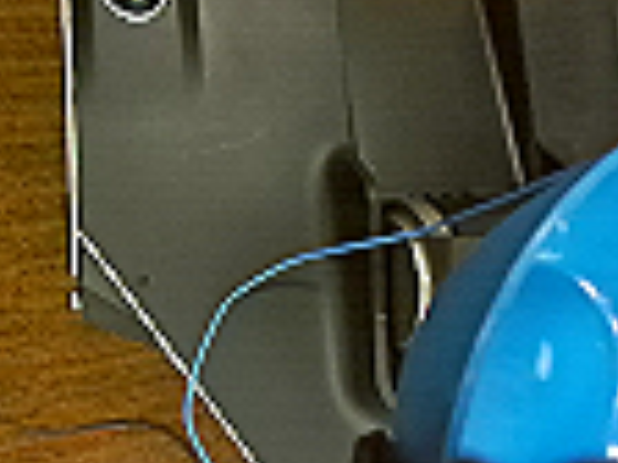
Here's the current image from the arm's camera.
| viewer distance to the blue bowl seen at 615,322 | 18.2 centimeters. |
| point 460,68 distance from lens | 50.0 centimeters. |
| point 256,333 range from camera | 38.7 centimeters. |
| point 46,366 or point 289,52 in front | Point 289,52. |
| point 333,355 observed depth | 39.5 centimeters. |
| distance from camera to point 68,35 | 39.1 centimeters. |
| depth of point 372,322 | 39.7 centimeters. |
